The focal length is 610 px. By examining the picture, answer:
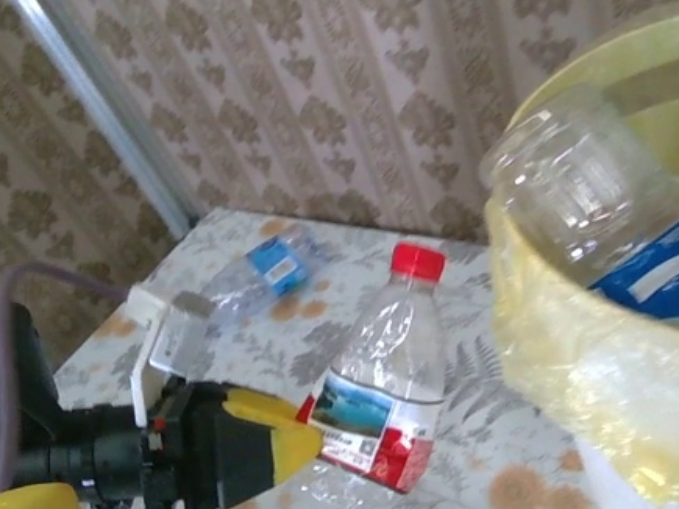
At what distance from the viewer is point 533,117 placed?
252mm

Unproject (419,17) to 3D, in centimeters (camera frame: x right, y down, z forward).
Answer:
(7.5, -21.9, 57.0)

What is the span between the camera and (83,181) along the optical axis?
90.8 centimetres

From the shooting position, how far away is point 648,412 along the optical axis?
0.697 ft

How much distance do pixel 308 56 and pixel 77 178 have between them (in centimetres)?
42.4

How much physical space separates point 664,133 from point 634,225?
202 millimetres

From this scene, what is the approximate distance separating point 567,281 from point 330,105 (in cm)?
51.3

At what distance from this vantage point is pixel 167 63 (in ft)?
2.641

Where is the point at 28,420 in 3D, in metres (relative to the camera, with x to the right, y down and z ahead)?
(-0.170, 0.091, 0.340)

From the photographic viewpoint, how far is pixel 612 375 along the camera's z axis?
0.218m

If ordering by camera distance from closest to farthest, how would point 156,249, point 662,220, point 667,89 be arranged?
point 662,220 < point 667,89 < point 156,249

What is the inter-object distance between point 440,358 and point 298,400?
1.011 ft

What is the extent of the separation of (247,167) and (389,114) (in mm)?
280

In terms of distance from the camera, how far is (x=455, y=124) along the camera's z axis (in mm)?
633

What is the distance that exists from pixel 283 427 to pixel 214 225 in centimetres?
63.9

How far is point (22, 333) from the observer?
0.334m

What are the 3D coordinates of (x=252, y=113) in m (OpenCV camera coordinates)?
(-0.110, -0.179, 0.790)

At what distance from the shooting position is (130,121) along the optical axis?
922 millimetres

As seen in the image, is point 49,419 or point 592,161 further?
point 49,419

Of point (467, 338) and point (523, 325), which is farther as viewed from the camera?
point (467, 338)

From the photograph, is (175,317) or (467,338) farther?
(467,338)

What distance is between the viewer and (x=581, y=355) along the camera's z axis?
227mm

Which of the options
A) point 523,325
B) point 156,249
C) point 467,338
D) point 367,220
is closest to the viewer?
point 523,325
